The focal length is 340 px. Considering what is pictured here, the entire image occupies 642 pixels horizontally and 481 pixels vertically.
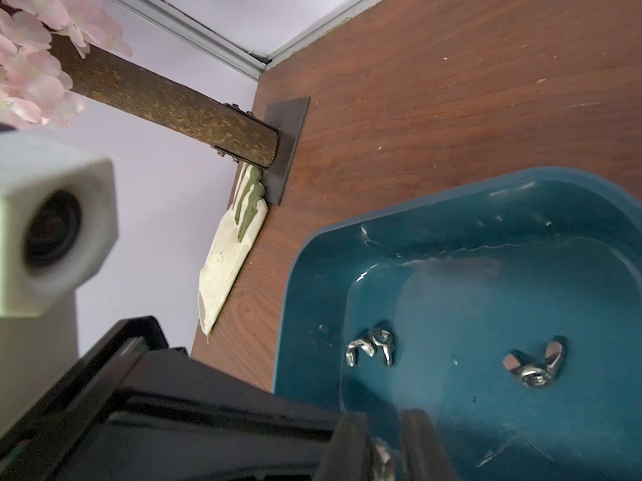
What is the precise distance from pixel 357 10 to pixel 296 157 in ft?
0.62

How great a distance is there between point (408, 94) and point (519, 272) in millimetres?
196

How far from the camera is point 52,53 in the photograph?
0.37 meters

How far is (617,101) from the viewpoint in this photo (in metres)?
0.17

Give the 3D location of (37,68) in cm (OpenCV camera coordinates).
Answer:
(-25.0, -14.4, 34.2)

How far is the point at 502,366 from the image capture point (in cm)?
18.7

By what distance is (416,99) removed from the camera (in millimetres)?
303

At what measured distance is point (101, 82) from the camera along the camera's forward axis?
40.4cm

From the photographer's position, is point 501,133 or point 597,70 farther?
point 501,133

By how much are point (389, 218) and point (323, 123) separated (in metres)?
0.26

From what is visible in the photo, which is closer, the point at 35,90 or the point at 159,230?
the point at 35,90

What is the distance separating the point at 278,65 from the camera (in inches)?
23.65

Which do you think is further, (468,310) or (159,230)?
(159,230)

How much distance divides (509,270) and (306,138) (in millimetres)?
332

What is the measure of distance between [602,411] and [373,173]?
9.66 inches

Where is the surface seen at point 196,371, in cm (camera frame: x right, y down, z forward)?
(-4.1, 4.1, 12.1)

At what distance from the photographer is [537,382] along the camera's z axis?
0.17m

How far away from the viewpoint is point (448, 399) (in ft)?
0.69

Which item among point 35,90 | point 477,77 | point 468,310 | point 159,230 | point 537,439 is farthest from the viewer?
point 159,230

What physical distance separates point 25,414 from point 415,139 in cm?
28.1

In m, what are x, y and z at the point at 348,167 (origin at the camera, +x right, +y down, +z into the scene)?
(0.033, -0.074, 0.369)

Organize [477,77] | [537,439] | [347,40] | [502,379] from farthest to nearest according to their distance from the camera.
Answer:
[347,40] → [477,77] → [502,379] → [537,439]

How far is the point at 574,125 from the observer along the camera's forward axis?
7.26 inches
